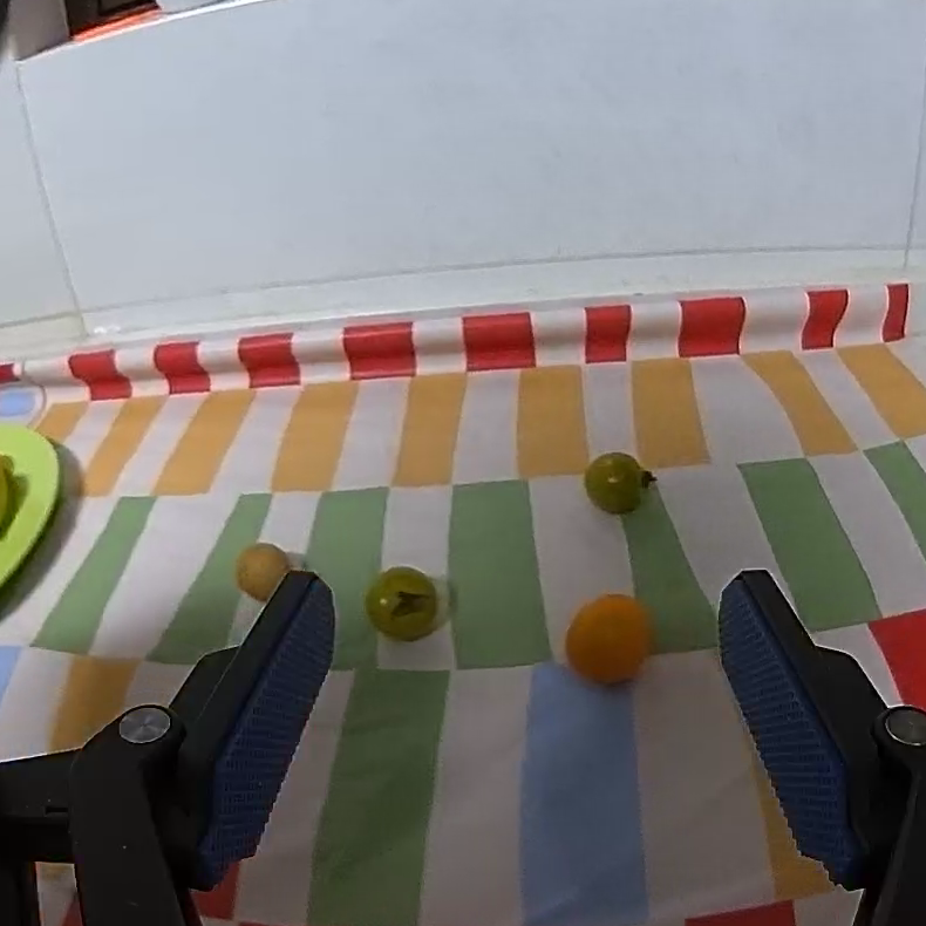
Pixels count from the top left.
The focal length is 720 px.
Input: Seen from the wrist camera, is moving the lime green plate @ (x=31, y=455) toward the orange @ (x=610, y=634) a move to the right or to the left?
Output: Right
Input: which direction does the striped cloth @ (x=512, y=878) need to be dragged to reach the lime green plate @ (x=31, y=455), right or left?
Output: Left
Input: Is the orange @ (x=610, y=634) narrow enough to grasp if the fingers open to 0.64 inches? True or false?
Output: False
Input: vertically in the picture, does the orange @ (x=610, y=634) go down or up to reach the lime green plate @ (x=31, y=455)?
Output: Up
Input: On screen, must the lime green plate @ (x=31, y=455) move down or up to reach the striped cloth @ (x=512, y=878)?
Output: Down
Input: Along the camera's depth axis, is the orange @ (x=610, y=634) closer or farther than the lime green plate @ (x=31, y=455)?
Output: Closer
